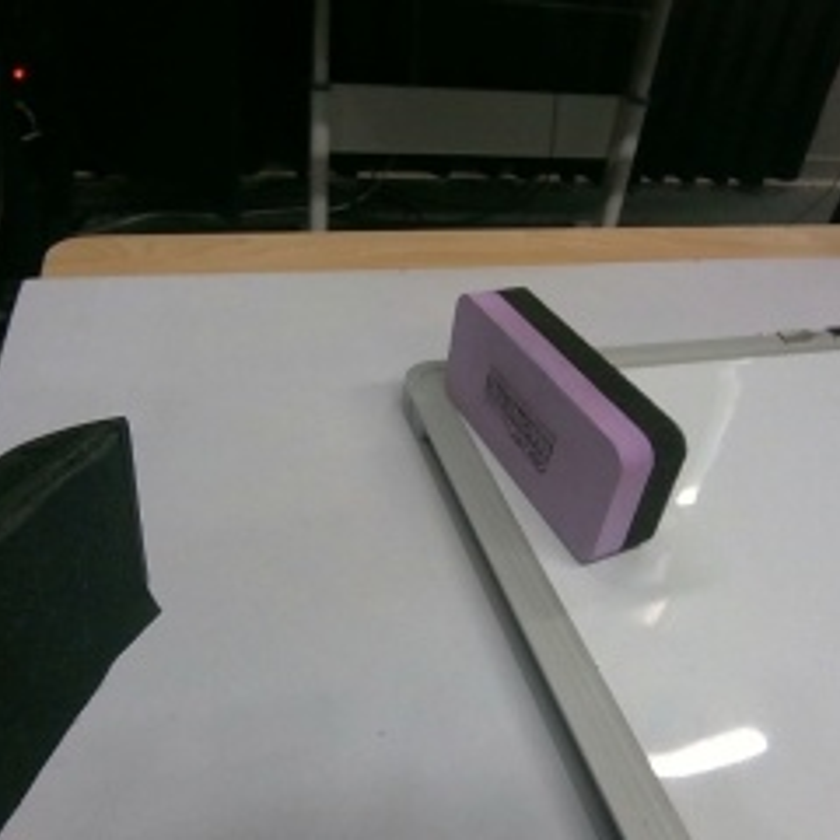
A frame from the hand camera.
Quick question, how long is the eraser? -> In the real world, the longest dimension of the eraser is about 0.109 metres.
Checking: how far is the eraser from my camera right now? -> The camera is separated from the eraser by 0.241 metres.
